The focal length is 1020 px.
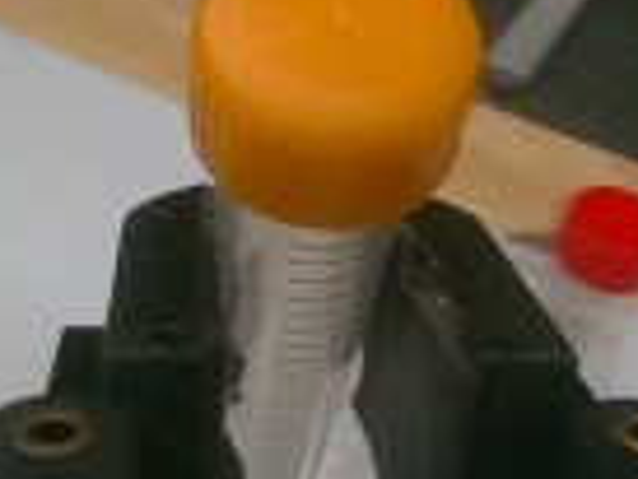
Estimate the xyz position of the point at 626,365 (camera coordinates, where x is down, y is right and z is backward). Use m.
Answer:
(0.041, 0.099, -0.346)

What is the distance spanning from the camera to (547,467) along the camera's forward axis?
0.255 feet

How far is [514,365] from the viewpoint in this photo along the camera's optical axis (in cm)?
7.4

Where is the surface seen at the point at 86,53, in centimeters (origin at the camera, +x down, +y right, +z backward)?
(-8.5, -10.7, -45.3)

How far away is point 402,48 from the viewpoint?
0.198 ft

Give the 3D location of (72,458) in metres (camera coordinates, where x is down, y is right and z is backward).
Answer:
(0.014, -0.016, -0.065)

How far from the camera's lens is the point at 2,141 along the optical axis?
0.378 m

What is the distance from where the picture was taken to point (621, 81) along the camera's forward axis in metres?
1.526

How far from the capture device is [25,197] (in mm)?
359

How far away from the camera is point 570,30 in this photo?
1.608m

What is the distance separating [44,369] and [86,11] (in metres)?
0.227

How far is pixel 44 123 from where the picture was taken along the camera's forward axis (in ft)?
1.274

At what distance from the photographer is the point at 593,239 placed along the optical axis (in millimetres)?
198
